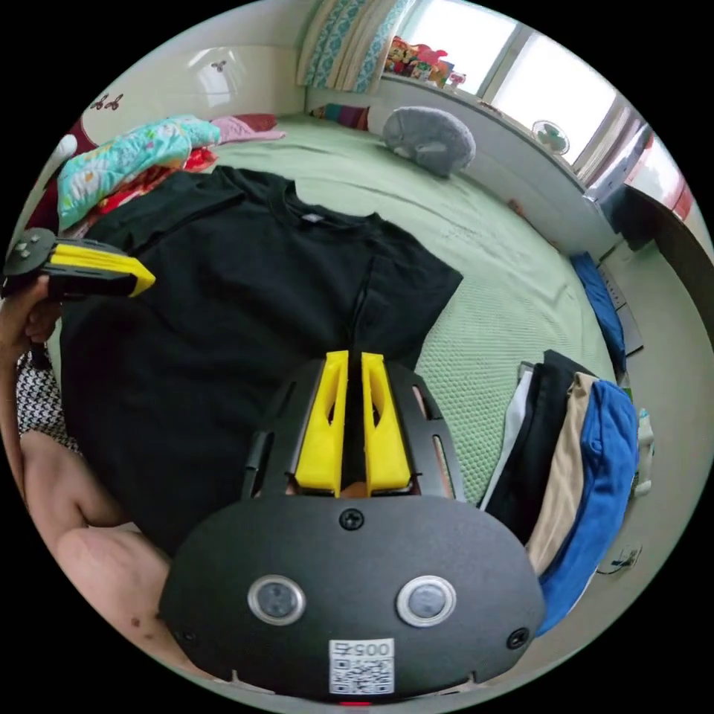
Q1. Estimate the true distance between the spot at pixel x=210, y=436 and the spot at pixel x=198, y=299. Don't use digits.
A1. Sixteen centimetres.

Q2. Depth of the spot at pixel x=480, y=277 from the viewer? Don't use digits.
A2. Thirty-five centimetres.

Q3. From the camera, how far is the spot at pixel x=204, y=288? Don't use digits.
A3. Twenty centimetres.

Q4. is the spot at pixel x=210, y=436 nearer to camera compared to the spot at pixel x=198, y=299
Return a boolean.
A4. True

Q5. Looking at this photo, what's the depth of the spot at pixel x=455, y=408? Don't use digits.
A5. Twenty-three centimetres.

